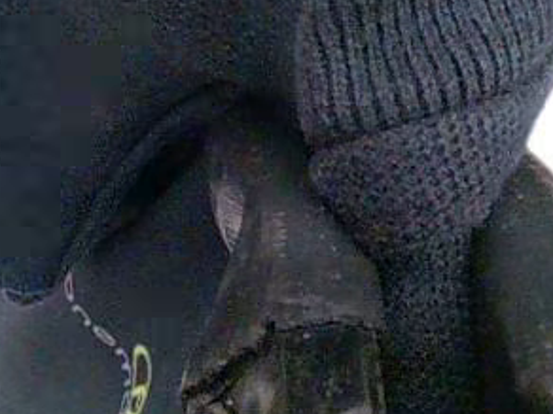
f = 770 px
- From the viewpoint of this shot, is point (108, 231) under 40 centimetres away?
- yes
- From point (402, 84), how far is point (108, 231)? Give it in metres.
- 0.110 metres
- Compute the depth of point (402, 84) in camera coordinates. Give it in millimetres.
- 64 millimetres
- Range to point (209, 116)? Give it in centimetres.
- 10.5 centimetres
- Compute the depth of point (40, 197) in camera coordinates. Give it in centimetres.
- 14.3 centimetres
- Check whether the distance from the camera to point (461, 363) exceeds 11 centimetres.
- no
